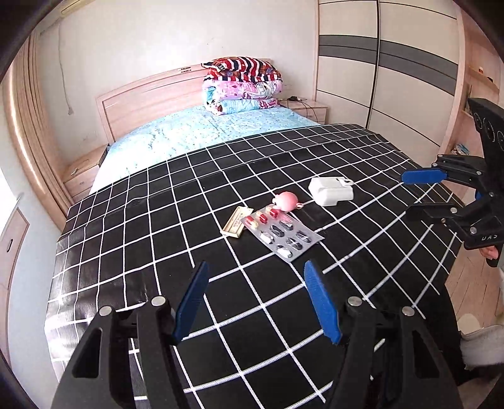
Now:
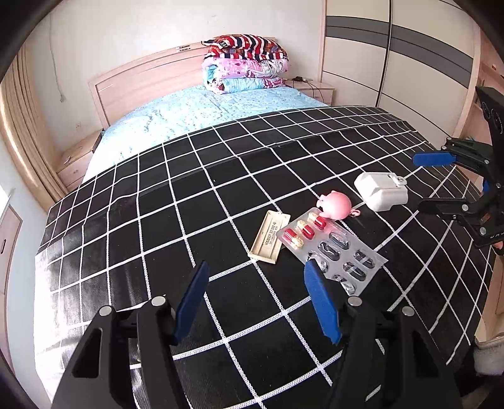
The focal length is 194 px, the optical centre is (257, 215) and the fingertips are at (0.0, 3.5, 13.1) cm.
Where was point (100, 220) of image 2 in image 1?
[117, 215]
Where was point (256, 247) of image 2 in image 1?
[226, 228]
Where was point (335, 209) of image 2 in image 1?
[284, 203]
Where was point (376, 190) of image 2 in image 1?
[321, 189]
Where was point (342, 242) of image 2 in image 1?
[288, 225]
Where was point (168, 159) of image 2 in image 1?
[171, 172]
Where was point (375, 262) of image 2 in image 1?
[312, 238]
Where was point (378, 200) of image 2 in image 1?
[323, 197]
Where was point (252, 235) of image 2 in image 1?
[225, 220]
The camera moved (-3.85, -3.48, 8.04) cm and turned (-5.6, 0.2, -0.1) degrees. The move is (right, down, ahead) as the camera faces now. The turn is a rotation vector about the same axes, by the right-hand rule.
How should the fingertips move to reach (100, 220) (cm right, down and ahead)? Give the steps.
Same point in image 1: (117, 215)
Lens distortion: too large to triangulate
Depth by eye ~ 19.1 cm
Right of the camera ~ -20.4 cm
Down from the camera ~ 0.7 cm
Offset = (right, down, depth) - fingertips = (-20.4, 0.7, 19.1) - (0.0, 3.5, 13.1) = (-20.4, -2.8, 6.0) cm
Between the fingers? no
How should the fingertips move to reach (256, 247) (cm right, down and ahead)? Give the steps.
Same point in image 1: (226, 228)
Lens distortion: small
With the camera's turn undone = (226, 228) rotated by (5.6, -0.2, 0.1) degrees = (225, 209)
Parallax in y = 209 - 247 = -38 px
Pixels from centre = 209 - 215 = -6 px
Depth = (focal length * move down - pixels from centre * move ahead) / parallax = (194 * (-3.48) - (-6) * 8.04) / (-38) = (-675.12 - (-48.24)) / (-38) = -626.88 / (-38) = 16.5 cm
Right of the camera = (x - centre x) * depth / focal length = (256 - 257) * 16.5 / 194 = -0.1 cm
Down from the camera = (y - centre y) * depth / focal length = (247 - 215) * 16.5 / 194 = 2.7 cm
Offset = (right, down, depth) - fingertips = (-0.1, 2.7, 16.5) - (0.0, 3.5, 13.1) = (-0.1, -0.8, 3.4) cm
Between the fingers? no
